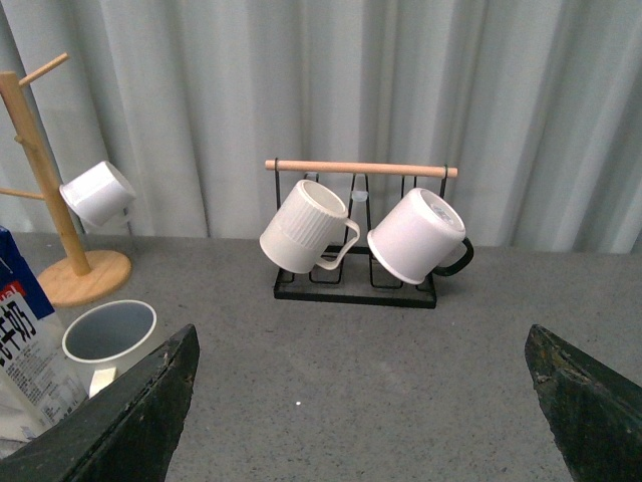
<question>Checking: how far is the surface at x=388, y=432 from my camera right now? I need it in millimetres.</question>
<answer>386</answer>
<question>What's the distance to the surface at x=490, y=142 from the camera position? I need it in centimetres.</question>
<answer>62.1</answer>
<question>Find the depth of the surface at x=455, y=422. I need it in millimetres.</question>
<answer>395</answer>
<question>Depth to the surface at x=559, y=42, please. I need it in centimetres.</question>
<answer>53.9</answer>
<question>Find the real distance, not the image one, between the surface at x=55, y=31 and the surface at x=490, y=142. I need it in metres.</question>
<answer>0.644</answer>
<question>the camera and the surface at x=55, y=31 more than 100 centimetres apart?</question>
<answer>No</answer>
